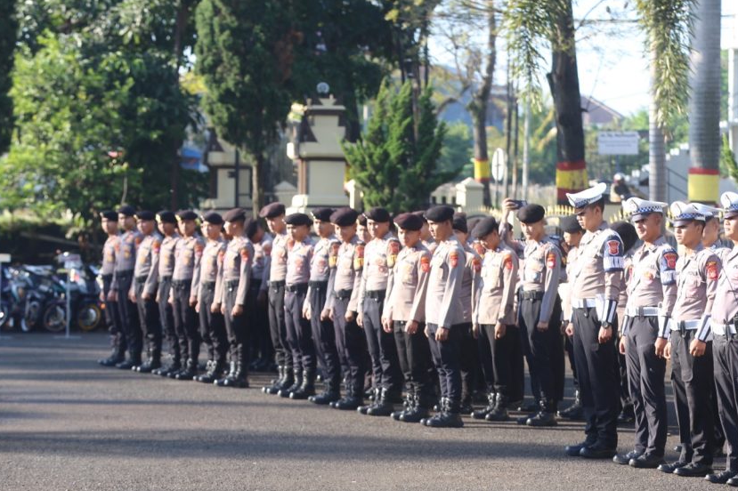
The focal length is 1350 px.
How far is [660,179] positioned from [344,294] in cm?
874

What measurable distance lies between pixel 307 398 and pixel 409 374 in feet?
6.25

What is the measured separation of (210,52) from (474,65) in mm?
11566

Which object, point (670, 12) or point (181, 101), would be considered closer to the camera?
point (670, 12)

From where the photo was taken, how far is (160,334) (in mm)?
17517

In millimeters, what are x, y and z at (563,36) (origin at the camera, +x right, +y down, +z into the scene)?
(2885, -3089, 19931)

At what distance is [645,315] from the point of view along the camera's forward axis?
390 inches

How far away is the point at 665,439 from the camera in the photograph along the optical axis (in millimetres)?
9924

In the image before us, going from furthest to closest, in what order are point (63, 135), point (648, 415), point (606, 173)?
point (606, 173), point (63, 135), point (648, 415)

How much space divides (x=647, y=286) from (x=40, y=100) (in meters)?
23.1

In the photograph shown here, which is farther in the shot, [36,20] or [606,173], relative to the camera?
[606,173]

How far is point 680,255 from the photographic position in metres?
9.96

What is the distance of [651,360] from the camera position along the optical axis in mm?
9887

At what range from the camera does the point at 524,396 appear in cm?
1421

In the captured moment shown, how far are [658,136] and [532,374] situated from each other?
336 inches

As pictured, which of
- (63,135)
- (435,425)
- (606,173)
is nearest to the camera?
(435,425)

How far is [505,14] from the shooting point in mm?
18936

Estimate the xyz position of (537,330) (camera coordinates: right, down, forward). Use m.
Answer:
(1.53, 0.77, 12.30)

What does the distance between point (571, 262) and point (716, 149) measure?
7.39 meters

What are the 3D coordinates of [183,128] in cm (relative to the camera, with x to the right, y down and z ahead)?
(-443, -280, 3235)

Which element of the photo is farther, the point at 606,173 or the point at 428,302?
the point at 606,173

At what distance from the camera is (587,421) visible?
1056 centimetres

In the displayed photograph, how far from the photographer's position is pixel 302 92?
31.8 metres
